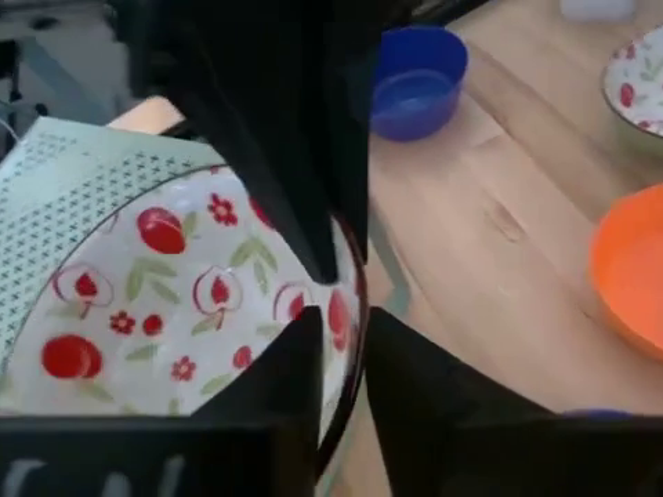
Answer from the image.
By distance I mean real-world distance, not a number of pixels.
The vector from the spot at pixel (406, 369) to the spot at pixel (136, 44) has a length of 0.089 meters.
Of the spot at pixel (406, 369) and the spot at pixel (368, 457), nearest the camera position is the spot at pixel (406, 369).
Taking depth into account, the spot at pixel (252, 403) and the spot at pixel (39, 213) are 0.310 meters apart.
The spot at pixel (39, 213) lies at roughly 0.299 meters from the camera.
Of the spot at pixel (322, 49) and the spot at pixel (20, 250), the shallower in depth is the spot at pixel (322, 49).
The spot at pixel (136, 44) is at a depth of 0.097 meters.
